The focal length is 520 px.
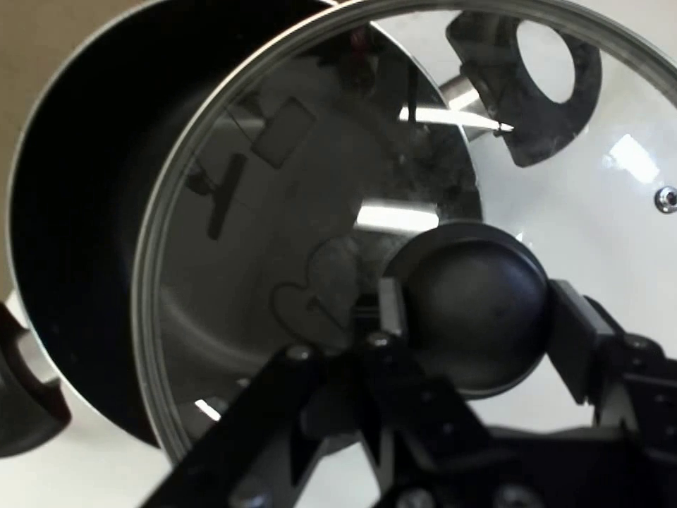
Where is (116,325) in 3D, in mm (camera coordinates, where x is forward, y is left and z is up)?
(339, 140, -45)

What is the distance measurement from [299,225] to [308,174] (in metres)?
0.022

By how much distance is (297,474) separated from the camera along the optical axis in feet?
0.357

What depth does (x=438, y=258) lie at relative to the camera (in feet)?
0.544

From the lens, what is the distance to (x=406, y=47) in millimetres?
226

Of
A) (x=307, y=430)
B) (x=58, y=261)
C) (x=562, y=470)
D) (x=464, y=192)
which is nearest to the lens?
(x=562, y=470)

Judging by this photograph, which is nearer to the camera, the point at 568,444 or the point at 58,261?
the point at 568,444

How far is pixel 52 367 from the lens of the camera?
27.9 cm

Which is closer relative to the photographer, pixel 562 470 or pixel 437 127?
pixel 562 470

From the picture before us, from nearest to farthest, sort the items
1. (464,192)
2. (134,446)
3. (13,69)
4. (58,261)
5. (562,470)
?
1. (562,470)
2. (464,192)
3. (58,261)
4. (134,446)
5. (13,69)

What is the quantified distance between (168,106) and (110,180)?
62 mm

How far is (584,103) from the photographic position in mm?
223

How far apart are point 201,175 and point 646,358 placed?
0.595 feet

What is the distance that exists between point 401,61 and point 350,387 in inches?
6.27

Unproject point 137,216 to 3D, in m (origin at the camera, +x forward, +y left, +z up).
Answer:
(0.368, 0.137, 0.026)

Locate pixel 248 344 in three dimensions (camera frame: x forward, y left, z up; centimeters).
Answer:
(22.3, 3.8, -3.9)

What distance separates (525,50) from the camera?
22.3cm

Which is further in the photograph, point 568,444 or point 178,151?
point 178,151

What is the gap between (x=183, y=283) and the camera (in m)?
0.227

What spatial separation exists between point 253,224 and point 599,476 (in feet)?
0.560

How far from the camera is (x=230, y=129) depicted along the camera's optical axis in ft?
0.745

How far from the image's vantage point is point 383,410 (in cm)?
9.9

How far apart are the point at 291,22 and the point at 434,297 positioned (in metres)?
0.208
